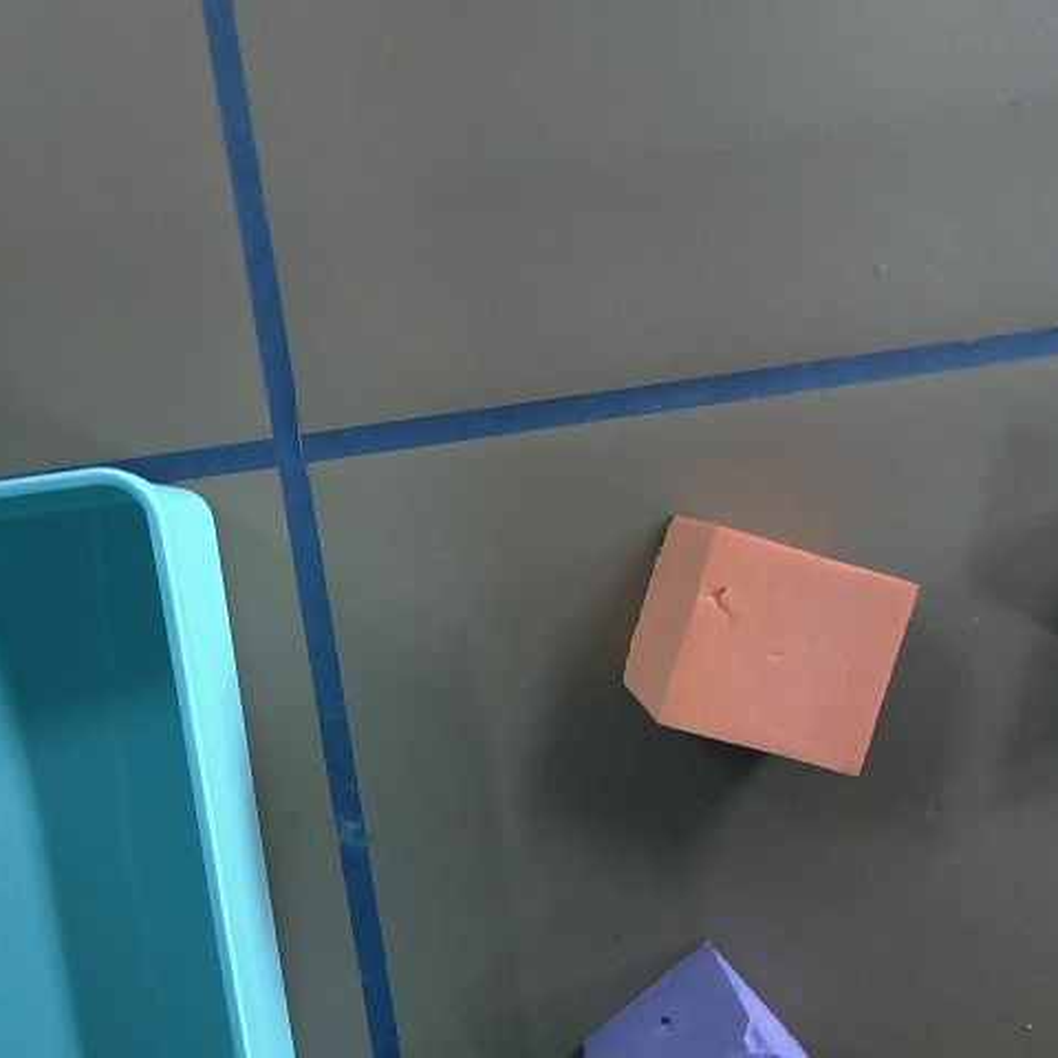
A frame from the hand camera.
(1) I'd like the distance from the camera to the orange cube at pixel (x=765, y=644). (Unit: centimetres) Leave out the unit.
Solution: 29.8
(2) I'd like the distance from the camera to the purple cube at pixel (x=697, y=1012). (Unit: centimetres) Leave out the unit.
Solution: 34.0
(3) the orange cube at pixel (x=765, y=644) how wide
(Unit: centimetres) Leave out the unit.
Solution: 7.8
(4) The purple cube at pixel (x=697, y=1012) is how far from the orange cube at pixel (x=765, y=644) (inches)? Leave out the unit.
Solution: 5.3
